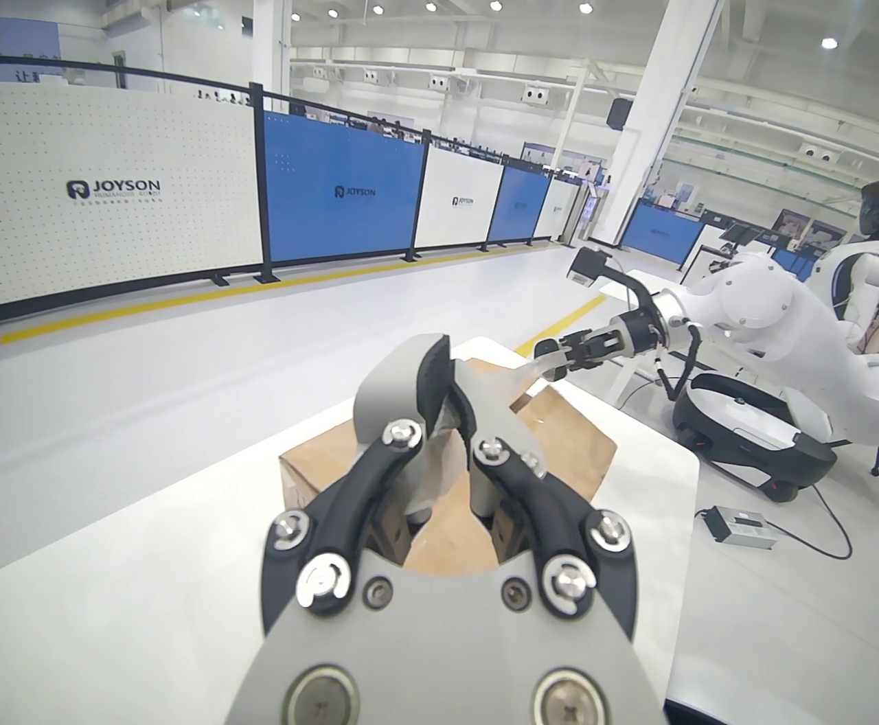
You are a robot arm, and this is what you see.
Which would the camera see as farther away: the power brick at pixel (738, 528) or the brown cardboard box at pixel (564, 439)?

Comparing the brown cardboard box at pixel (564, 439) and the power brick at pixel (738, 528), the more distant object is the power brick.

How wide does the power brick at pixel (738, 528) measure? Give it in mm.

Side to side, the width of the power brick at pixel (738, 528) is about 152 millimetres.

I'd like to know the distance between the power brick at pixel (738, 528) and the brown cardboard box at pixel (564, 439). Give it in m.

The vector from the power brick at pixel (738, 528) to the brown cardboard box at pixel (564, 439) has a length of 1.50 metres.

